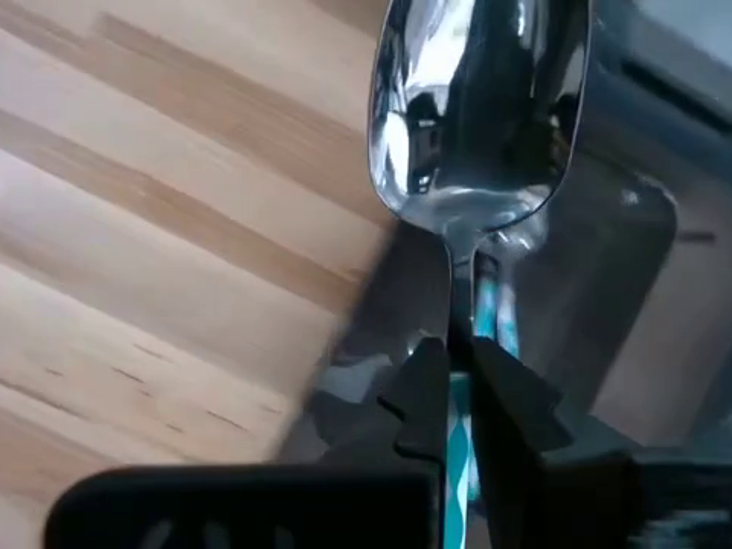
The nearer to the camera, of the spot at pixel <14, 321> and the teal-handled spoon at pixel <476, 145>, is the teal-handled spoon at pixel <476, 145>.
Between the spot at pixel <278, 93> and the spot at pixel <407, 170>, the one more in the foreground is the spot at pixel <407, 170>.
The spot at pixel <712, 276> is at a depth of 22.3 cm.
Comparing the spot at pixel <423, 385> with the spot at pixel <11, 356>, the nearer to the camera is the spot at pixel <423, 385>.
